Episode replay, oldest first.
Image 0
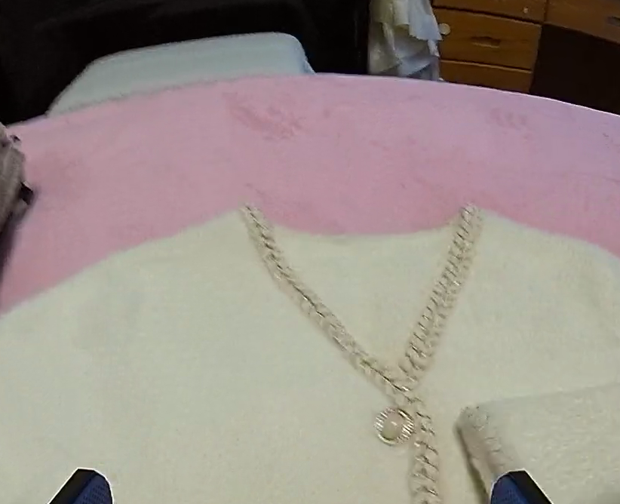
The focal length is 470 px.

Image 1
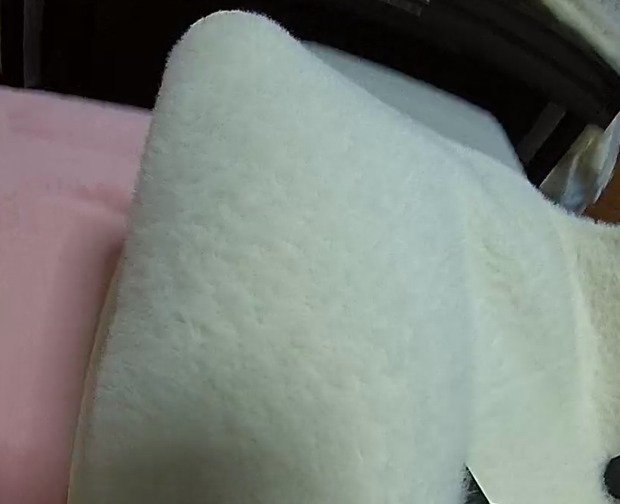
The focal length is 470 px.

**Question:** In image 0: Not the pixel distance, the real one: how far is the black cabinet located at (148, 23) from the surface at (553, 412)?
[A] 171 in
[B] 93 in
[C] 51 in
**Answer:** [C] 51 in

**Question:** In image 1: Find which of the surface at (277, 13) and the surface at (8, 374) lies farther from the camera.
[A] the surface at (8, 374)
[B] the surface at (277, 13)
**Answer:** [B] the surface at (277, 13)

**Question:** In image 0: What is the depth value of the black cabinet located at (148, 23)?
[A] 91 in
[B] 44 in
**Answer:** [B] 44 in

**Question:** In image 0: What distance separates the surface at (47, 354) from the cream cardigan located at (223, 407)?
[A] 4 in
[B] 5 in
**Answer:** [B] 5 in

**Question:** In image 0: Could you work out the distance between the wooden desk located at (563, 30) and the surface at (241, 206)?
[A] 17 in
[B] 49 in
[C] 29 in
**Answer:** [B] 49 in

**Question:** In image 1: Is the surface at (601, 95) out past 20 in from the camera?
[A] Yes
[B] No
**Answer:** [A] Yes

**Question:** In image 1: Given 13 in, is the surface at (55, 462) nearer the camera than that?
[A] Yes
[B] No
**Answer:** [A] Yes

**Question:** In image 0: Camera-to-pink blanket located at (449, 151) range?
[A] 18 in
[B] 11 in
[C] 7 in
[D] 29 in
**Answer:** [A] 18 in

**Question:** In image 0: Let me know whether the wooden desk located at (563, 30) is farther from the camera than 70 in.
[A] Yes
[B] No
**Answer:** [B] No

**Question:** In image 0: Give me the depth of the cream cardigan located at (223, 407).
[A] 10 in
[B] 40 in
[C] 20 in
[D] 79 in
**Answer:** [A] 10 in

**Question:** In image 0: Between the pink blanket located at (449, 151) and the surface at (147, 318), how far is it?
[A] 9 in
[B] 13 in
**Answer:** [B] 13 in

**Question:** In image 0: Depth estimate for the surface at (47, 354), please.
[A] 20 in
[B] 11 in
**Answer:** [B] 11 in

